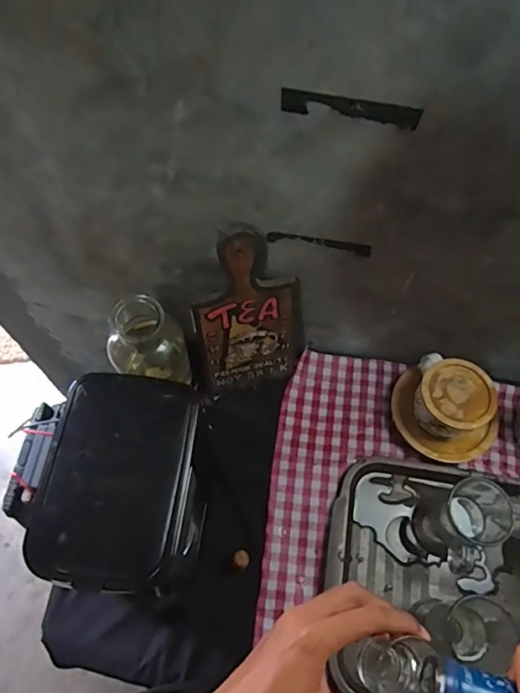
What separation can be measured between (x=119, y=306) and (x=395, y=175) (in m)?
0.361

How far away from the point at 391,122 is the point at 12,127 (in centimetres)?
38.4

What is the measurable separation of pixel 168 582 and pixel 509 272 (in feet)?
1.720

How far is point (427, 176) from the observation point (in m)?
0.478

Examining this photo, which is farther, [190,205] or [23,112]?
[190,205]

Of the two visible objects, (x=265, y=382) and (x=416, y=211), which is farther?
(x=265, y=382)

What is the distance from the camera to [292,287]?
0.657 m

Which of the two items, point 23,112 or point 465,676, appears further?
point 23,112

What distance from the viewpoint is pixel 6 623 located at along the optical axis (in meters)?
1.257

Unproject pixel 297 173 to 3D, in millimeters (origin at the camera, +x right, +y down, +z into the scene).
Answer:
(38, -176, 503)

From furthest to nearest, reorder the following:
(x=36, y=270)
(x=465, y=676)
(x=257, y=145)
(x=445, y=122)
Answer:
(x=36, y=270) > (x=257, y=145) > (x=445, y=122) > (x=465, y=676)

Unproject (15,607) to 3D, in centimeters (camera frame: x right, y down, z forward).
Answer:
(-62.9, 67.0, 127.5)

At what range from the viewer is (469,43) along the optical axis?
1.194 feet

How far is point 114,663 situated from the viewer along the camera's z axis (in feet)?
2.010

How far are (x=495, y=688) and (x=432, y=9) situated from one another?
444 mm

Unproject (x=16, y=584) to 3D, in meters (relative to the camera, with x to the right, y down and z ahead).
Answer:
(-0.635, 0.620, 1.292)

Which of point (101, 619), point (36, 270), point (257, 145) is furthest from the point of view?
point (36, 270)

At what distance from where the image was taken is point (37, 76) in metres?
0.446

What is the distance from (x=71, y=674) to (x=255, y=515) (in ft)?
2.997

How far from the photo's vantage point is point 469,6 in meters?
0.342

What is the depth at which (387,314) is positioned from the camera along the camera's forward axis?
71.3 centimetres

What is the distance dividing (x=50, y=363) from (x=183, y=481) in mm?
656

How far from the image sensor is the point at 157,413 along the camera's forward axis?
49.9 centimetres
